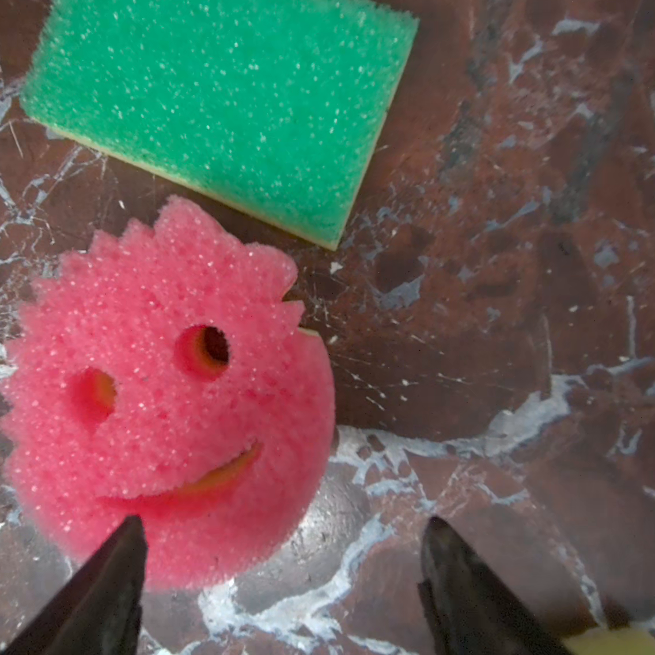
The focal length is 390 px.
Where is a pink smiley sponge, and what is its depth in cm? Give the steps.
Location: (171, 394)
Endpoints: (82, 560), (254, 243)
Apparent span = sqrt((254 - 82)^2 + (560 - 243)^2) = 361 px
True span: about 10.3 cm
Depth = focal length * true span / apparent span = 390 * 10.3 / 361 = 11.1 cm
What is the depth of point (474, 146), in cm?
13.8
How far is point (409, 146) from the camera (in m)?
0.139
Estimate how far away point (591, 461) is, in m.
0.139
